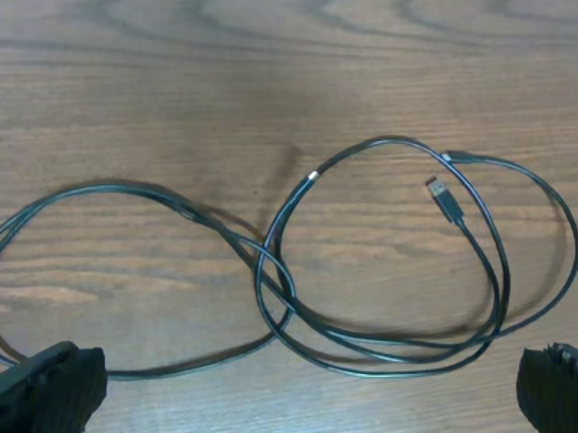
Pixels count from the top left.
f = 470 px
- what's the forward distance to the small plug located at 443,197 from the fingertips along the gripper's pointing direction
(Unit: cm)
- Approximately 30.6 centimetres
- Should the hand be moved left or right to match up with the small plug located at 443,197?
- Right
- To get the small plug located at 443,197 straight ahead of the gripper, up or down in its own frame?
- Down
